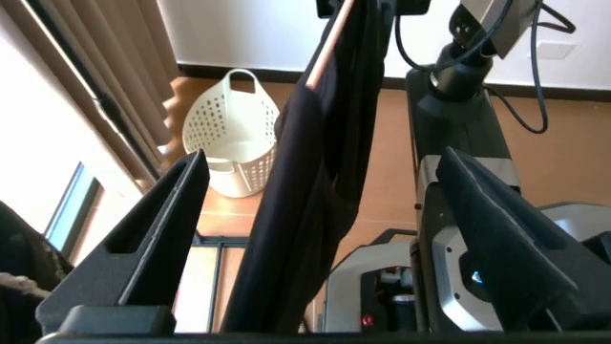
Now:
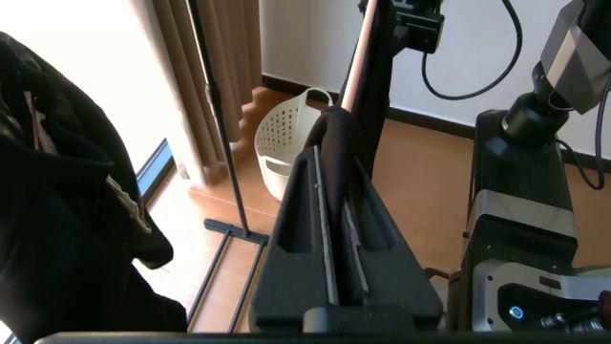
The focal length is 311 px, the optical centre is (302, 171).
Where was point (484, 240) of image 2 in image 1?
[436, 208]
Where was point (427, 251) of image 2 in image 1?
[384, 210]
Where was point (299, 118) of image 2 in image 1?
[227, 105]
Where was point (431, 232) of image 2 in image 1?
[384, 191]
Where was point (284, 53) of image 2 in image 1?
[195, 36]
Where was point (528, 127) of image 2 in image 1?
[456, 80]
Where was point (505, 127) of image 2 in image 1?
[435, 83]
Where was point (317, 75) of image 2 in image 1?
[237, 52]
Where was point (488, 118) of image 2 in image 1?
[416, 77]
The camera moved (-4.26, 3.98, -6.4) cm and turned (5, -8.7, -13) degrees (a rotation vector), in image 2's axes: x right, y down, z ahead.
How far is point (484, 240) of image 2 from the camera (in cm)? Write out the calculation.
Match in image 1: (436, 208)
Lens distortion: small
Without the rotation = (436, 208) rotated by (-5, 8.7, 13) degrees = (483, 278)
Shift in y = 278 - 240 = 38 px
Pixels from centre = 278 - 171 = 107 px
Depth = (focal length × move down - pixels from centre × move ahead) / shift = (311 × 3.98 - 107 × (-6.4)) / 38 = (1237.78 - (-684.8)) / 38 = 1922.58 / 38 = 50.6 cm
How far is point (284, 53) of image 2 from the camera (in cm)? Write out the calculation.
Match in image 1: (195, 36)
Lens distortion: small
Without the rotation = (195, 36) rotated by (-5, 8.7, 13) degrees = (275, 57)
Shift in x = 275 - 284 = -9 px, too small to triangulate
Estimated depth ≈ 174.6 cm
